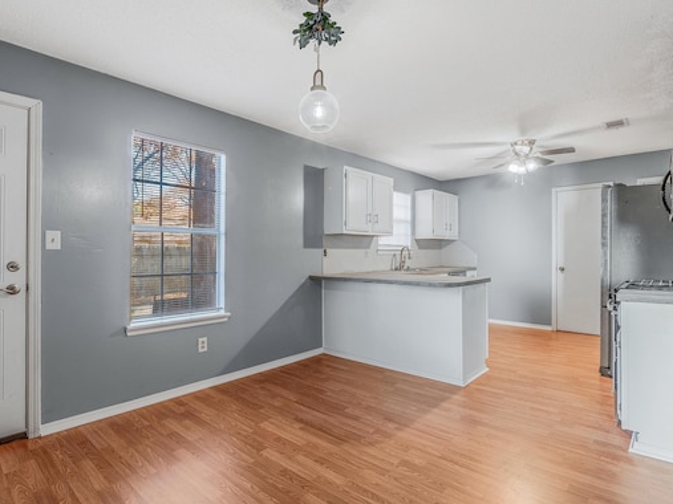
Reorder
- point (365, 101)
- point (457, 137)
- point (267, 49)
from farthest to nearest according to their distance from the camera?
point (457, 137)
point (365, 101)
point (267, 49)

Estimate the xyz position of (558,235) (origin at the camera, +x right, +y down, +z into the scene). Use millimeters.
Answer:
(3203, -237, 5420)

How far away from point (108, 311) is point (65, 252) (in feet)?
1.60

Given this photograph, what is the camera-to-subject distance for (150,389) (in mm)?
2863

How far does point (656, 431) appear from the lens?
2099 millimetres

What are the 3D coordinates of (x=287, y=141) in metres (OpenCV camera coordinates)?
(-0.52, -1.17, 3.97)

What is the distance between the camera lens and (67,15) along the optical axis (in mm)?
2014

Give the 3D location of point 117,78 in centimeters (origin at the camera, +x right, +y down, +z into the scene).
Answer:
(-161, -127, 274)

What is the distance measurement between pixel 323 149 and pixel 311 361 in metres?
2.43

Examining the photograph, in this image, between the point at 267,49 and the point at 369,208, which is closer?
the point at 267,49

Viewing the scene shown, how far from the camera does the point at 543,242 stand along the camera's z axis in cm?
555

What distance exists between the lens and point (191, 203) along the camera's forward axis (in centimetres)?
319

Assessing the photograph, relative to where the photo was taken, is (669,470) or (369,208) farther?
(369,208)

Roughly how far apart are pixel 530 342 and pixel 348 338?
2.42m

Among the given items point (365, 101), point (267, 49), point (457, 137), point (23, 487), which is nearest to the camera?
point (23, 487)

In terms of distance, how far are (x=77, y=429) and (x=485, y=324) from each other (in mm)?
3426

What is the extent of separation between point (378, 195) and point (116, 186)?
111 inches

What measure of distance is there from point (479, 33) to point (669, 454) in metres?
2.58

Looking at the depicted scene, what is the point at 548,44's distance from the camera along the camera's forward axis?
228 centimetres

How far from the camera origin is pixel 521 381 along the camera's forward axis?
10.9 feet

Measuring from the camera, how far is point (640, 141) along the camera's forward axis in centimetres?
424

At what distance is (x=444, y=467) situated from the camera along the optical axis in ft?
6.52

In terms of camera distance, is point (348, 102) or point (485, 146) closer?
point (348, 102)
